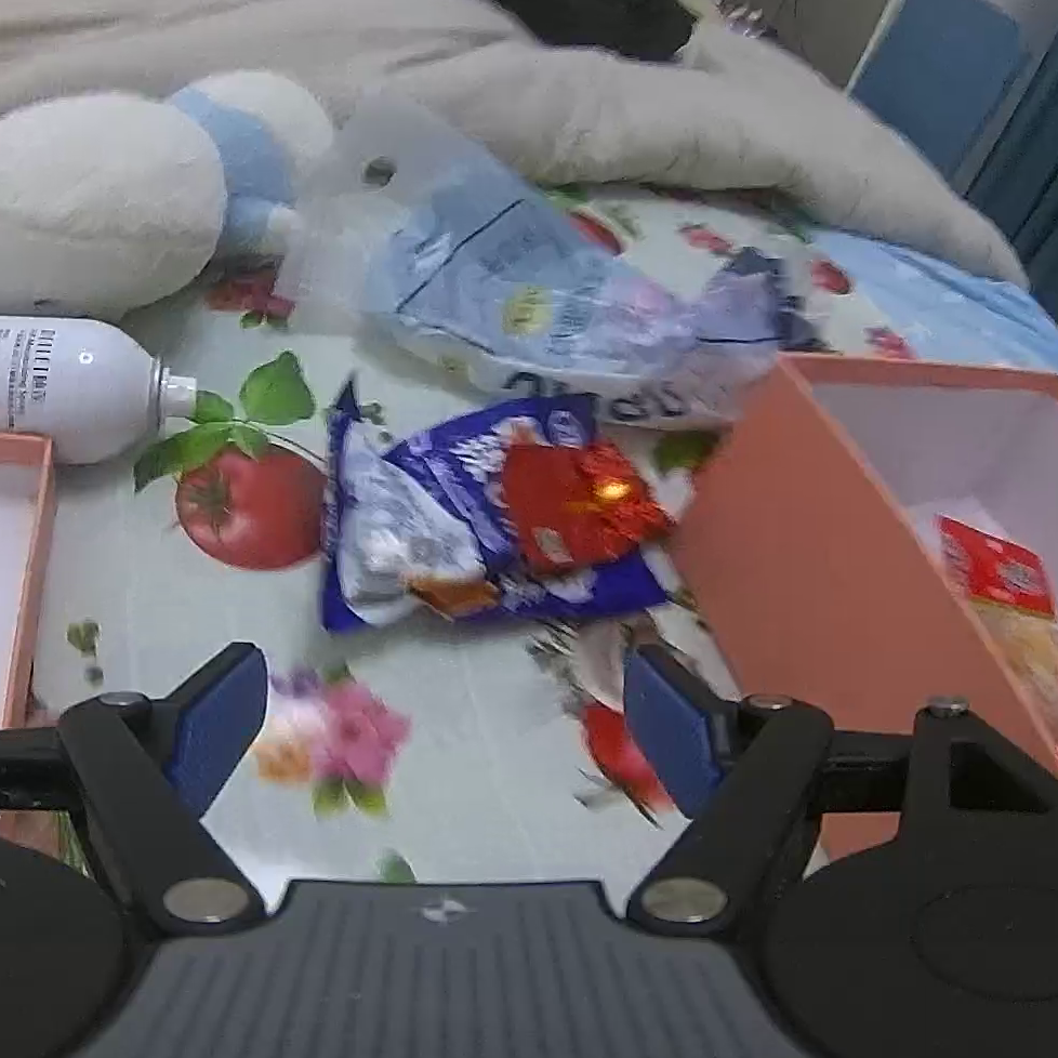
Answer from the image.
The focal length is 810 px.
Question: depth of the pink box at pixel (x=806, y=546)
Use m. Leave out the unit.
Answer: 0.296

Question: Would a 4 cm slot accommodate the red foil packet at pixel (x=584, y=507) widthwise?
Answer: no

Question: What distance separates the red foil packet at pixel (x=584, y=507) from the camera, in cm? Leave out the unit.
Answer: 35.9

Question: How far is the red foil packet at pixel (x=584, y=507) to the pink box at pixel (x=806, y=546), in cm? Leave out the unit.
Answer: 10.3

